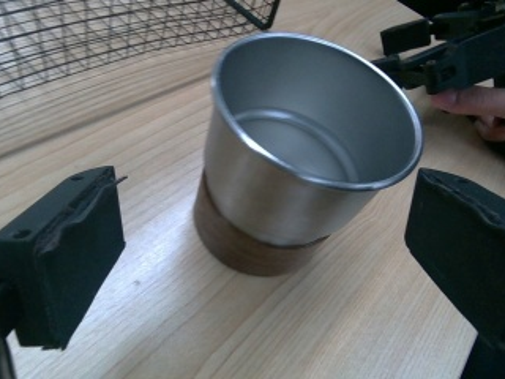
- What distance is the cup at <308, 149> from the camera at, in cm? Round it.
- 16 cm, roughly.
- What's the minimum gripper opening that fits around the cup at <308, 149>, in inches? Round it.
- 3 in
